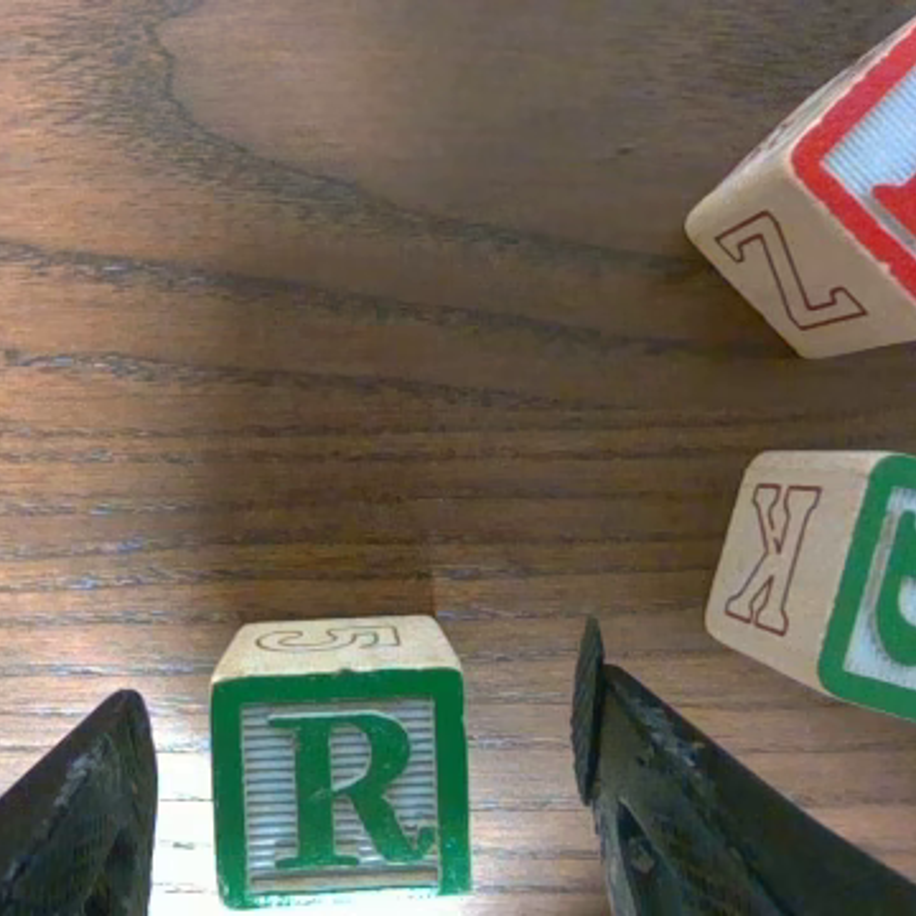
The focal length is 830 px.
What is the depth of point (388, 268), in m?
0.13
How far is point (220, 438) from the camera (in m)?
0.13
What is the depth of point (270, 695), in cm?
9.6
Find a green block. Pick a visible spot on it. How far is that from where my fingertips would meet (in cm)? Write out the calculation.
Where the fingertips would meet: at (346, 757), depth ~ 9.5 cm
Green block: at (337, 695), depth ~ 9.6 cm
Forward = object depth - fingertip depth = 9.6 - 9.5 = 0.1 cm
Right of the fingertips ~ -0.1 cm
Down from the fingertips ~ -0.7 cm
Total distance = sqrt(forward**2 + right**2 + down**2) = sqrt(0.1**2 + (-0.1)**2 + (-0.7)**2) = 0.7 cm
